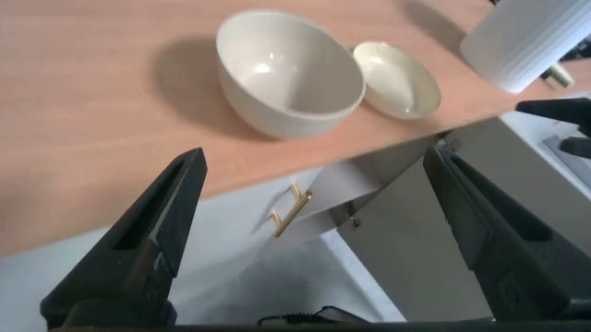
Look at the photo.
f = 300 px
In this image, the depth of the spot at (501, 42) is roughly 53 centimeters.
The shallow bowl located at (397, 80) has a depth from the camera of 44 centimeters.
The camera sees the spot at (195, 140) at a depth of 24 centimeters.
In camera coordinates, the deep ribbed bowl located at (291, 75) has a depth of 32 centimeters.
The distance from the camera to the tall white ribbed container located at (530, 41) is 50 centimeters.
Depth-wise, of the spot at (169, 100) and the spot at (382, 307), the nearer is the spot at (169, 100).
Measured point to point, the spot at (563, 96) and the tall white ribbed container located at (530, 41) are 33 centimeters apart.
